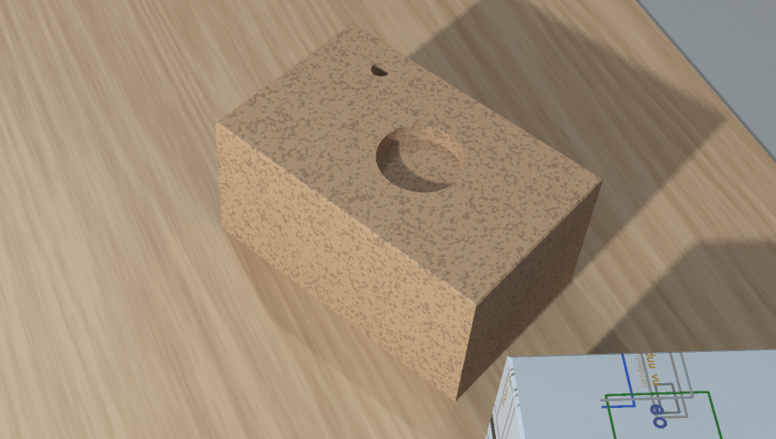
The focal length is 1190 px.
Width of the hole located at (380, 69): 0.5 centimetres
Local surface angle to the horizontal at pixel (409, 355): 90°
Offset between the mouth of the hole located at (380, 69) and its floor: 0.4 centimetres
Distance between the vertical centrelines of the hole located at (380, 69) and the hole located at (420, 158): 3.4 centimetres
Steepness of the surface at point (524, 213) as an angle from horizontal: 0°
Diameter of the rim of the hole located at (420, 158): 2.3 centimetres
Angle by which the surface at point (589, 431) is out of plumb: 90°
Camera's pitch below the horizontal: 51°
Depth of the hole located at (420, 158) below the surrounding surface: 0.5 centimetres
